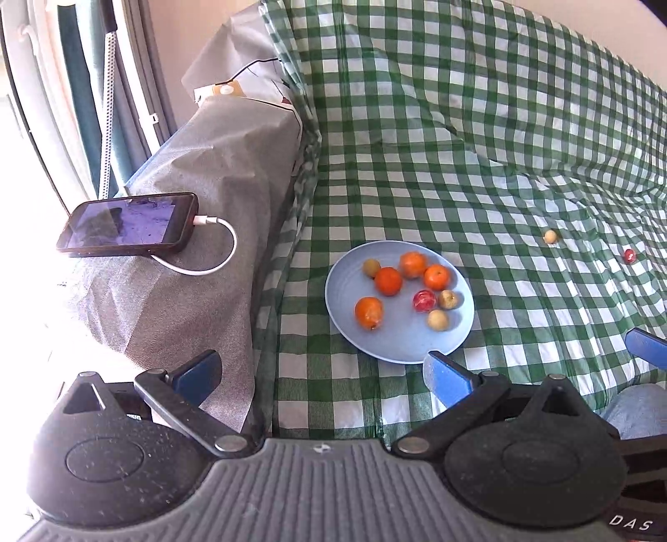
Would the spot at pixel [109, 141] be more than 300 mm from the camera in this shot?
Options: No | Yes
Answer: Yes
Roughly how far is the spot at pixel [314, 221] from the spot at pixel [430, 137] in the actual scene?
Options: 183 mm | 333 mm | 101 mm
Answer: 333 mm
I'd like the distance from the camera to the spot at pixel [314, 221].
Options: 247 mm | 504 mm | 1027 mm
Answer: 504 mm
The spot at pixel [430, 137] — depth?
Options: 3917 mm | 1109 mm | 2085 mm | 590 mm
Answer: 590 mm
